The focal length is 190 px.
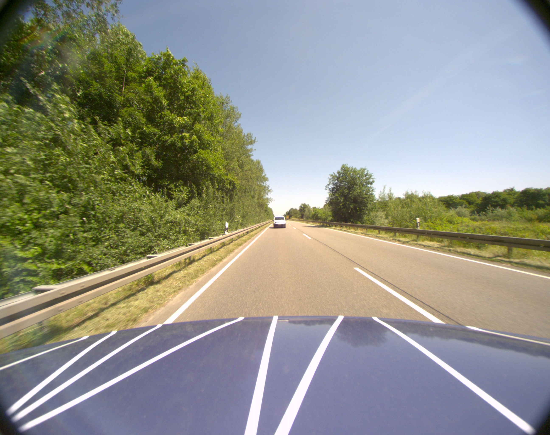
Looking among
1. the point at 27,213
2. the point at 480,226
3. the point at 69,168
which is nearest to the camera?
the point at 27,213

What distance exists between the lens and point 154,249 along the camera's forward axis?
7861 mm

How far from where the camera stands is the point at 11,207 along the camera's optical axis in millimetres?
3632

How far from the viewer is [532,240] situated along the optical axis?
669 inches

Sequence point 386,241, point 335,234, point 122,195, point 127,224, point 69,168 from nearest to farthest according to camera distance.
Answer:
point 69,168
point 127,224
point 122,195
point 386,241
point 335,234

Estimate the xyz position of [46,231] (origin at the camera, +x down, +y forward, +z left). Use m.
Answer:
(0.24, 3.94, 4.69)

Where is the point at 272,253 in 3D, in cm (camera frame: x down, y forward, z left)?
(157, 903, 14)

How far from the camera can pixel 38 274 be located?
3.84 m

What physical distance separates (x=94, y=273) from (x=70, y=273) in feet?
4.08

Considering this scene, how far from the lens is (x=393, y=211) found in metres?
36.0

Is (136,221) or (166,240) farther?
(166,240)

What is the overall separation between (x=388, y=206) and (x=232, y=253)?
3942cm

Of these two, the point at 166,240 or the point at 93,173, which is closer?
the point at 93,173

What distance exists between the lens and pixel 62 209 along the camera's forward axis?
4.86m

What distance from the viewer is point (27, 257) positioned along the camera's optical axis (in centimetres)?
401

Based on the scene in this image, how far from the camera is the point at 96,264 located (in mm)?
5326

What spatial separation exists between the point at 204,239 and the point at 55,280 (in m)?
7.96

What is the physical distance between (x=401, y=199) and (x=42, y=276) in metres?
45.1

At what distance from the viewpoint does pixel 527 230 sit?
18.5 meters

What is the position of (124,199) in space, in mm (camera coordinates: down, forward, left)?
(-809, 7890, 6209)

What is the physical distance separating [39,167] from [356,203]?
28117mm

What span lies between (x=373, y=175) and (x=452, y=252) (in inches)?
822

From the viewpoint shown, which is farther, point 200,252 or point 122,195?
point 122,195
